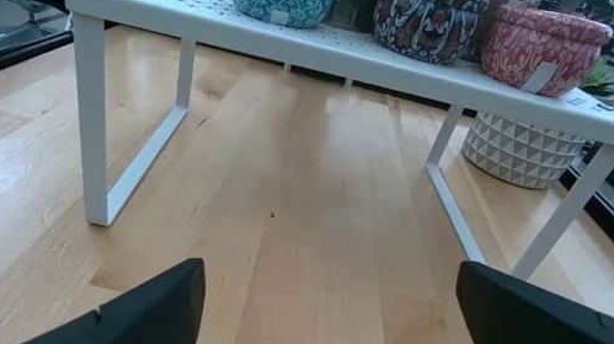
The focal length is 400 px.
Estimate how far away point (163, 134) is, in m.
0.401
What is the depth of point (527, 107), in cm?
21.6
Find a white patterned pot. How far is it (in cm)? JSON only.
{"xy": [526, 152], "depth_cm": 48.0}
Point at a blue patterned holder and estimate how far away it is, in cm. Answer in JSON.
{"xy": [279, 14], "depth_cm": 21.1}
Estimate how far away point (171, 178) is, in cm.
34.9
